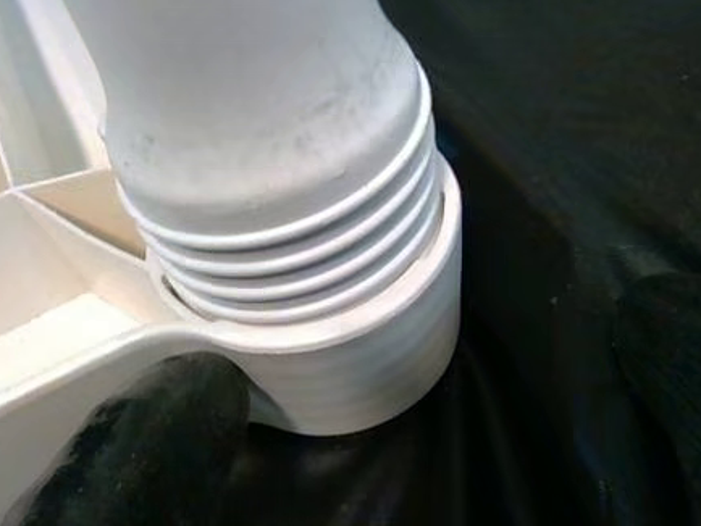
### Compute the depth of the spot at (239, 362) in camera coordinates. I need it in centimeters.
Approximately 9.3 centimeters

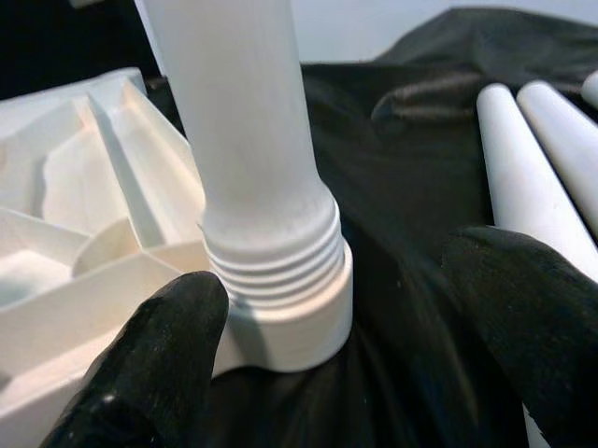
### Compute the depth of the spot at (280, 329) in camera coordinates. I need it in centimeters.
Approximately 11.8 centimeters

